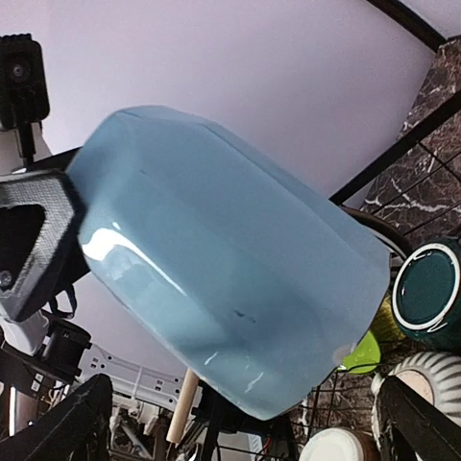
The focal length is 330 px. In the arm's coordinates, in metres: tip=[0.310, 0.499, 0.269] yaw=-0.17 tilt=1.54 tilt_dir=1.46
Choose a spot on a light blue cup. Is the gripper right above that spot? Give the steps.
Light blue cup: at (252, 278)
Spot straight below the gripper: (253, 400)
Offset right in the image ≈ 0.036 m
Offset up in the image ≈ 0.011 m
Image right, in the arm's axes = (cos(yaw), sin(yaw)) = (cos(-0.17), sin(-0.17)) = (0.986, -0.169)
Image up, in the arm's axes = (-sin(yaw), cos(yaw)) = (0.169, 0.986)
Move = offset right × image right + offset up × image up = 0.036 × (0.986, -0.169) + 0.011 × (0.169, 0.986) = (0.037, 0.005) m
Goal = tip + move = (0.310, 0.499) + (0.037, 0.005) = (0.347, 0.504) m
Length of the move = √(0.037² + 0.005²) = 0.037 m
Lined up (within 0.02 m)? 0.037 ≥ 0.02, so no
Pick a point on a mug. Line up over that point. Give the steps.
Mug: at (455, 303)
Spot straight below the gripper: (253, 400)
Offset right in the image ≈ 0.029 m
Offset up in the image ≈ 0.085 m
Image right, in the arm's axes = (cos(yaw), sin(yaw)) = (cos(-0.17), sin(-0.17)) = (0.986, -0.169)
Image up, in the arm's axes = (-sin(yaw), cos(yaw)) = (0.169, 0.986)
Move = offset right × image right + offset up × image up = 0.029 × (0.986, -0.169) + 0.085 × (0.169, 0.986) = (0.043, 0.079) m
Goal = tip + move = (0.310, 0.499) + (0.043, 0.079) = (0.353, 0.578) m
Length of the move = √(0.043² + 0.079²) = 0.090 m
Lined up before the move (within 0.02 m)? 0.090 ≥ 0.02, so no
